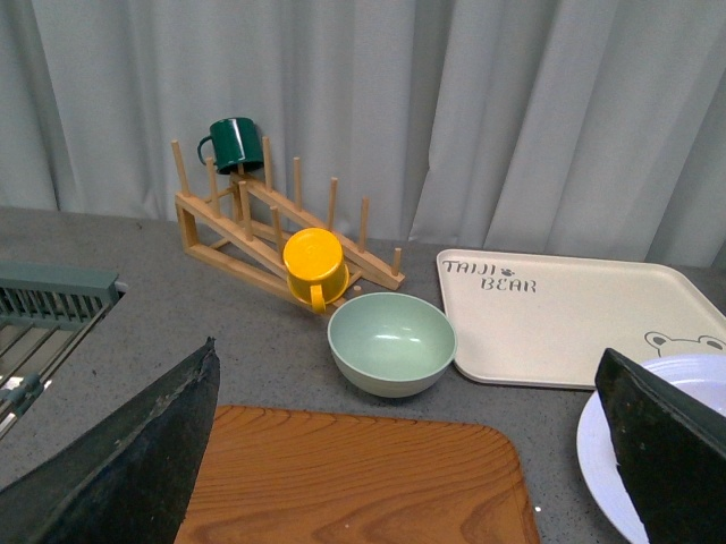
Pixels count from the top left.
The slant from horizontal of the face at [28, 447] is 0°.
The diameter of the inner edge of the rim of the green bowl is 13.5cm.
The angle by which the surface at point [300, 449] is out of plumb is 89°.
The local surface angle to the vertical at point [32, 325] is 84°.
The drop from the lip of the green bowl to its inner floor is 4.8cm.
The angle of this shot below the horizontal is 33°.
